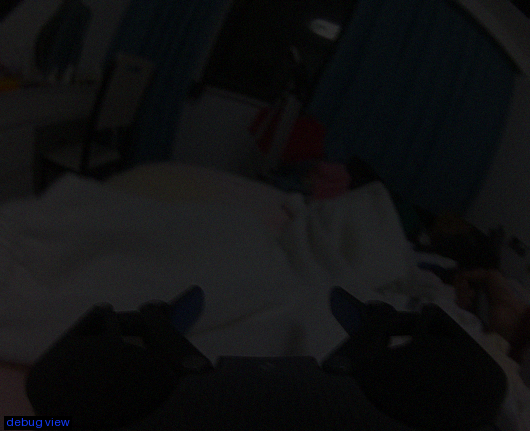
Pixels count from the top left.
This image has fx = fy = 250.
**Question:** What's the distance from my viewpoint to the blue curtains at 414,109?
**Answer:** I'd estimate 1.36 meters.

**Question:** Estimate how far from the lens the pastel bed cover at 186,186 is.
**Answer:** About 0.48 meters.

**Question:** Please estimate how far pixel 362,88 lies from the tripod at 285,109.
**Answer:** Around 0.75 meters.

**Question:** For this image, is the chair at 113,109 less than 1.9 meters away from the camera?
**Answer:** Yes

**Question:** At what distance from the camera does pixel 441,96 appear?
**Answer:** Somewhere near 1.26 meters.

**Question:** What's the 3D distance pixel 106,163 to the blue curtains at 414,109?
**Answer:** Best guess: 2.01 meters.

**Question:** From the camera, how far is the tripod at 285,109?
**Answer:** The depth is 1.02 meters.

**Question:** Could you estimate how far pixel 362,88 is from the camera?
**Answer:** Somewhere near 1.34 meters.

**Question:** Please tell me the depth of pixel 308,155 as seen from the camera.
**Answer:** Its depth is about 1.28 meters.

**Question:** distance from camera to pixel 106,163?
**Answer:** 1.10 meters, roughly.

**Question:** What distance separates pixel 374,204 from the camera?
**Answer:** I'd estimate 0.52 meters.

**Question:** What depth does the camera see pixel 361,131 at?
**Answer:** Roughly 1.47 meters.

